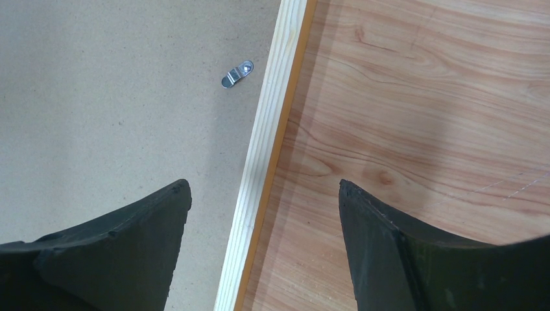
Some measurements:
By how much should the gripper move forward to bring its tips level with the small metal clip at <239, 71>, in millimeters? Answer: 67 mm or so.
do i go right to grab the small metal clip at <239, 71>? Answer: no
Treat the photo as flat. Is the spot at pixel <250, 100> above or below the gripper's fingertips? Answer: The spot at pixel <250, 100> appears above the gripper's fingertips in the photo.
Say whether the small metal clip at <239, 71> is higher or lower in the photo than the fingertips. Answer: The small metal clip at <239, 71> is higher in the photo.
